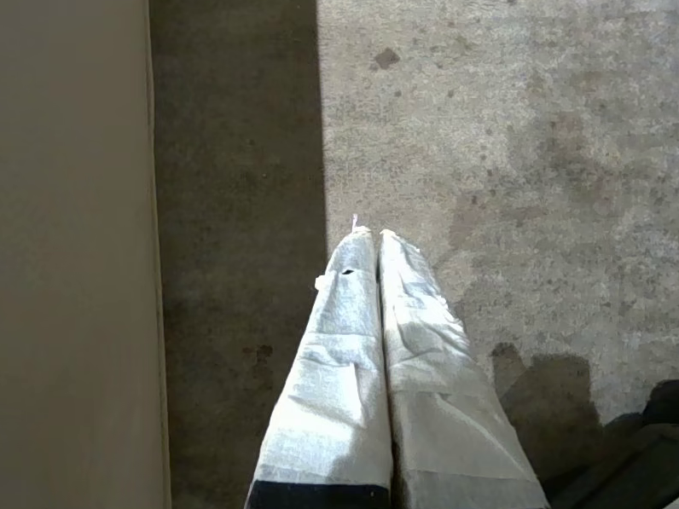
What distance is the point at (570, 92) from the camera at? Tell me briefly. -> Close to 575 mm.
Camera distance of the point at (391, 139)? Tell me briefly. -> The point at (391, 139) sits about 578 mm away.
How far is the point at (570, 92) from the point at (391, 139)? Tell me briefly. -> About 188 mm apart.
